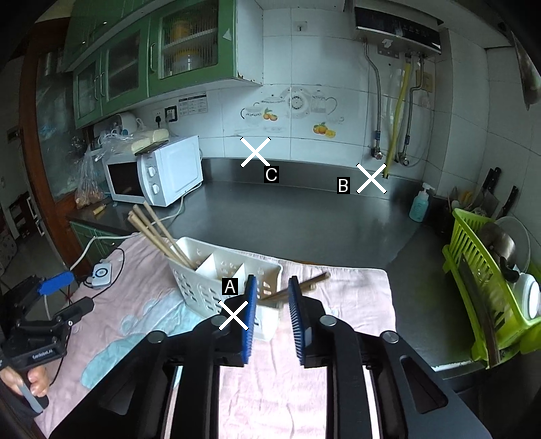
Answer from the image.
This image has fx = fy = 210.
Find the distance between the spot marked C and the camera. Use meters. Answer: 0.951 m.
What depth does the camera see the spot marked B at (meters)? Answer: 0.857 m.
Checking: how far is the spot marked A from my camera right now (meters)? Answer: 0.086 m.
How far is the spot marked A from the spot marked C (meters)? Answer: 0.959 m.
